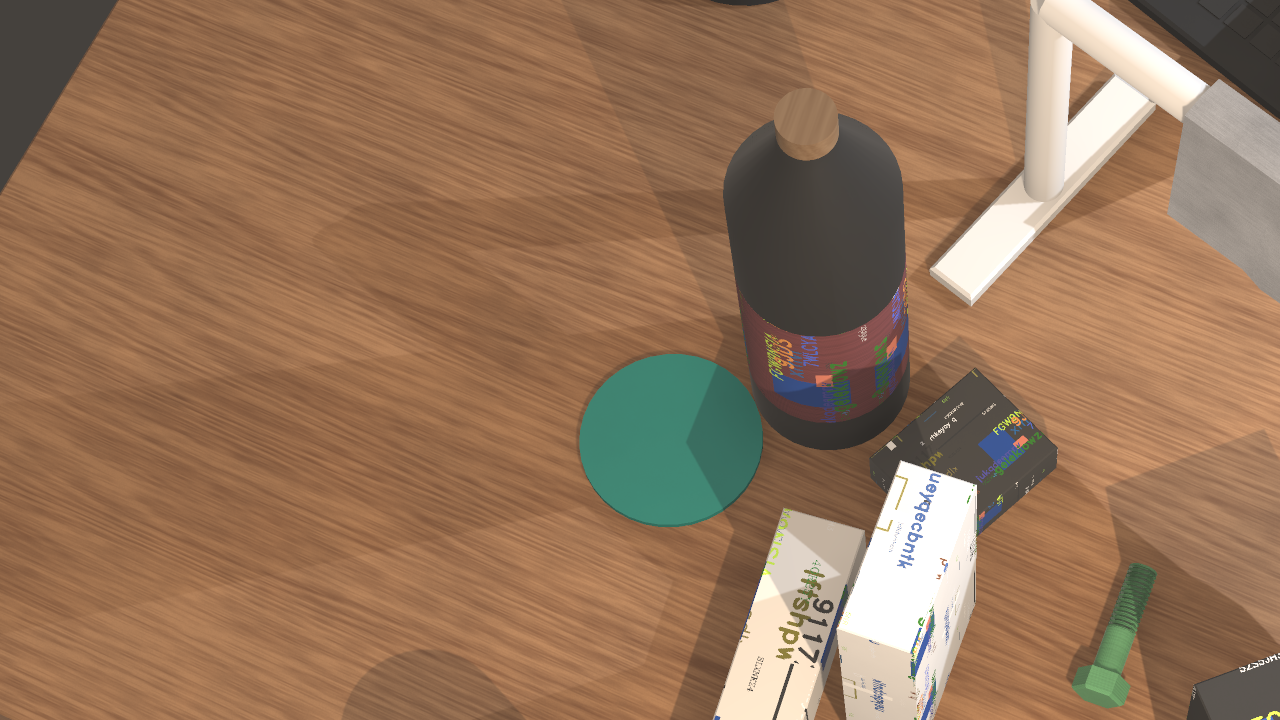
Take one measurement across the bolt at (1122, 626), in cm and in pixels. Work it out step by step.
Physical span ≈ 8.0 cm
Edge pixels: (1094, 703), (1145, 565)
Apparent span = √((1145 - 1094)² + (703 - 565)²) = 147 px
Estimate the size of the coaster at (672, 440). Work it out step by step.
Physical span ≈ 10.0 cm
Edge pixels: (580, 440), (762, 440)
Apparent span = 762 - 580 = 182 px
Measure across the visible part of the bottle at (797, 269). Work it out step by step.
Physical span ≈ 8.6 cm
Edge pixels: (734, 272), (905, 265)
Apparent span = √((905 - 734)² + (272 - 265)²) = 171 px
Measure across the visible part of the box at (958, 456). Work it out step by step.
Physical span ≈ 6.9 cm
Edge pixels: (921, 413), (1005, 510)
Apparent span = √((1005 - 921)² + (510 - 413)²) = 128 px
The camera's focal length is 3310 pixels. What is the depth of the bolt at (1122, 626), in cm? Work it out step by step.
Distance = focal length · physical span / apparent span = 3310 · 8.0 / 147 = 180.1 cm
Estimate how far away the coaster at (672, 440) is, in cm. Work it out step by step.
Distance = focal length · physical span / apparent span = 3310 · 10.0 / 182 = 181.9 cm
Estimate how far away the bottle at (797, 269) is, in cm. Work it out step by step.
Distance = focal length · physical span / apparent span = 3310 · 8.6 / 171 = 166.5 cm
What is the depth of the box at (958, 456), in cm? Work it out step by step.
Distance = focal length · physical span / apparent span = 3310 · 6.9 / 128 = 178.4 cm
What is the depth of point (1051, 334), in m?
1.83
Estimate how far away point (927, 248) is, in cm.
185.4
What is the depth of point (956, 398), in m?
1.78
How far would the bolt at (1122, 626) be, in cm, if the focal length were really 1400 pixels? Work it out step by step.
Distance = focal length · physical span / apparent span = 1400 · 8.0 / 147 = 76.2 cm
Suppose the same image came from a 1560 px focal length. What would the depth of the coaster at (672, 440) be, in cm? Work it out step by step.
Distance = focal length · physical span / apparent span = 1560 · 10.0 / 182 = 85.7 cm
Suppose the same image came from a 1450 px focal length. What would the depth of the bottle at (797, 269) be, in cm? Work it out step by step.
Distance = focal length · physical span / apparent span = 1450 · 8.6 / 171 = 72.9 cm
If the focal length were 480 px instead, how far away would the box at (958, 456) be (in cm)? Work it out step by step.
Distance = focal length · physical span / apparent span = 480 · 6.9 / 128 = 25.9 cm
